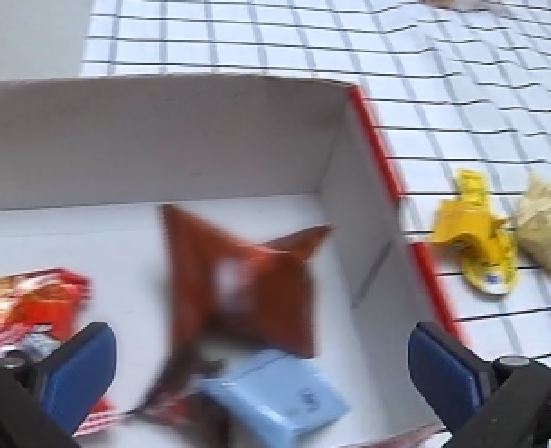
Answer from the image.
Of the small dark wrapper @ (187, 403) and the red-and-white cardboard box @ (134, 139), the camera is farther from the red-and-white cardboard box.
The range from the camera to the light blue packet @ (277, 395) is 11.2 inches.
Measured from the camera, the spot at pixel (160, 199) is 15.4 inches away.
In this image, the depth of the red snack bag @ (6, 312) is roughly 11.3 inches.
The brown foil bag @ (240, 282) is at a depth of 11.8 inches.
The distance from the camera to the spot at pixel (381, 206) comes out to 12.3 inches.
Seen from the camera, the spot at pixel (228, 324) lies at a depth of 12.3 inches.
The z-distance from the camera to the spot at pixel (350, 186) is 14.0 inches.
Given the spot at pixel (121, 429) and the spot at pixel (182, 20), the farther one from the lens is the spot at pixel (182, 20).
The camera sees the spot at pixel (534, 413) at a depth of 3.3 inches.
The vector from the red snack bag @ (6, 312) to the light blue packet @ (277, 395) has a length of 6.1 inches.
